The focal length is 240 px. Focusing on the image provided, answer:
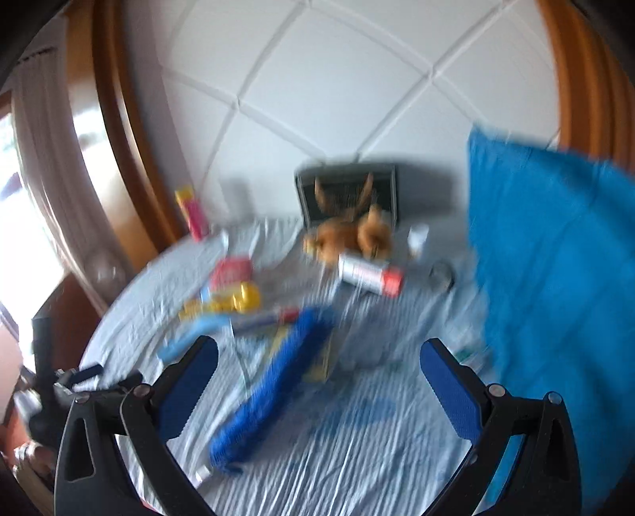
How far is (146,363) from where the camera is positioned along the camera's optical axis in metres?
0.424

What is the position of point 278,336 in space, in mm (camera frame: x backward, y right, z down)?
(-434, -70, 124)

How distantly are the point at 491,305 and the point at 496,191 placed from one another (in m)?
0.150

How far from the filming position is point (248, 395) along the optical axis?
0.348 meters

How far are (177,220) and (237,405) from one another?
88.1cm

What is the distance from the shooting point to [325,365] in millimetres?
369

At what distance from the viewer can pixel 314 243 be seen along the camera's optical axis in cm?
50.0

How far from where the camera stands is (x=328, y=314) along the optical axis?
1.515ft

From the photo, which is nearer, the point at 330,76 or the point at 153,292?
the point at 330,76

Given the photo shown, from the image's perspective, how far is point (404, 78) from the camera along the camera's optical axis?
1.605 feet

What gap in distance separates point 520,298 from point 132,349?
0.742 m

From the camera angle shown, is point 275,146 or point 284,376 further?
point 275,146

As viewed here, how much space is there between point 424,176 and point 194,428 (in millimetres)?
844

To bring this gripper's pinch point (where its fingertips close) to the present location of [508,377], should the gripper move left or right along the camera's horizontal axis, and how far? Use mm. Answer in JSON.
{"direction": "right", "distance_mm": 183}

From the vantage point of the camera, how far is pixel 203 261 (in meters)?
0.724

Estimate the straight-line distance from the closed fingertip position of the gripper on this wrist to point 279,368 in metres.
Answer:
0.250

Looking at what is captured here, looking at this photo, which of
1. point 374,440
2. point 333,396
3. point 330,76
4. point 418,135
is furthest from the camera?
point 418,135

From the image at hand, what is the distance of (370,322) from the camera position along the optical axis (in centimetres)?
42.6

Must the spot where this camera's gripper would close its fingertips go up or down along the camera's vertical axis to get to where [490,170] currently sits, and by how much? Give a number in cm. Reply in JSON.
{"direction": "up", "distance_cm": 17.2}

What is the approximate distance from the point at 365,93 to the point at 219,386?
784 mm

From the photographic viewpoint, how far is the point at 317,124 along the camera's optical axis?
639mm

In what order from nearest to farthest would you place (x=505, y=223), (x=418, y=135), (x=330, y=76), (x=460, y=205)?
(x=505, y=223) < (x=330, y=76) < (x=418, y=135) < (x=460, y=205)

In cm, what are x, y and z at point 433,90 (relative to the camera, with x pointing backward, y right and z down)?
(-48.8, 32.6, -49.7)

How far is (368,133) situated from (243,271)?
0.517 m

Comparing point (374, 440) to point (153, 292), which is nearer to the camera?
point (374, 440)

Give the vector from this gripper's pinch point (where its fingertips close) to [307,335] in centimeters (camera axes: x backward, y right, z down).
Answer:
(-25.6, -1.6, 7.2)

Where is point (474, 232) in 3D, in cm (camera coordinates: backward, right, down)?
(-37.5, 28.8, -6.6)
